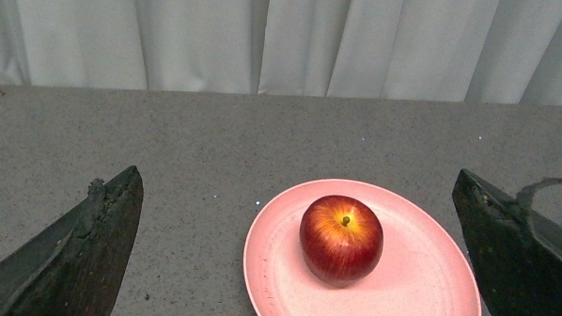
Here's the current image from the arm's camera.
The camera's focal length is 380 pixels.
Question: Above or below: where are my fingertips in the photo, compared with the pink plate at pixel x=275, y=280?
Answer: Above

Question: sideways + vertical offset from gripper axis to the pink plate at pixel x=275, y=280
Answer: Right by 0.5 cm / down by 26.2 cm

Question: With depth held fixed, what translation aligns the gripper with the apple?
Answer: Right by 6.3 cm / down by 20.2 cm

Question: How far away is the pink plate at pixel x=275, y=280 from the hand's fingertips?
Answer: 30.6 cm

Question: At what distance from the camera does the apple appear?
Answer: 33.9 cm

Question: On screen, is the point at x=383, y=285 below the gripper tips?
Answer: Yes

